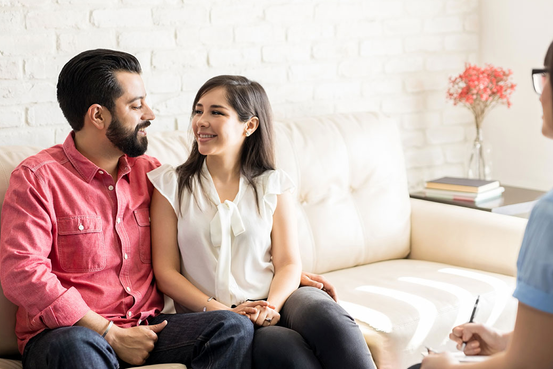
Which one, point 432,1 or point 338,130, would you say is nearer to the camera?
point 338,130

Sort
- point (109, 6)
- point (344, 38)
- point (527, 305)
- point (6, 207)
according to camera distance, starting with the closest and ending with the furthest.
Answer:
point (527, 305), point (6, 207), point (109, 6), point (344, 38)

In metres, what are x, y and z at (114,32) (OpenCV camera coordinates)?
(-0.54, -0.51, 2.39)

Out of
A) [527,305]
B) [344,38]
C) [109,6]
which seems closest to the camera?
[527,305]

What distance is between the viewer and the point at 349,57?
2.93m

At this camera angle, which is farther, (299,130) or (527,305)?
(299,130)

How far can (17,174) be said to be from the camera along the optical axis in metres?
1.78

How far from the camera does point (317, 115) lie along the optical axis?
2.82 m

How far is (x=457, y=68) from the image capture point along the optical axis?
3.26m

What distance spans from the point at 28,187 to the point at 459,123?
2133 mm

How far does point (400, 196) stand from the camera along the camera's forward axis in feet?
8.62

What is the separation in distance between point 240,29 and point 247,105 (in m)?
0.72

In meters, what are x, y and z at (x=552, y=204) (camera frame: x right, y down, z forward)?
(0.40, 0.03, 1.04)

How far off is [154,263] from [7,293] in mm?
393

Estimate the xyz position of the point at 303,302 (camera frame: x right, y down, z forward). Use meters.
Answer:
(0.07, 0.30, 1.83)

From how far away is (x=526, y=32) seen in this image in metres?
3.14

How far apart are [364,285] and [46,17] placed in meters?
1.32

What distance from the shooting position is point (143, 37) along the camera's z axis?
2451 millimetres

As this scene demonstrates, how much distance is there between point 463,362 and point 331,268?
122 centimetres

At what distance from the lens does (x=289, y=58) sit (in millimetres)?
2782

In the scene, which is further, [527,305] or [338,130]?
[338,130]

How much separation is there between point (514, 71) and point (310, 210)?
1371mm

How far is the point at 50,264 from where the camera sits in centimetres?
172
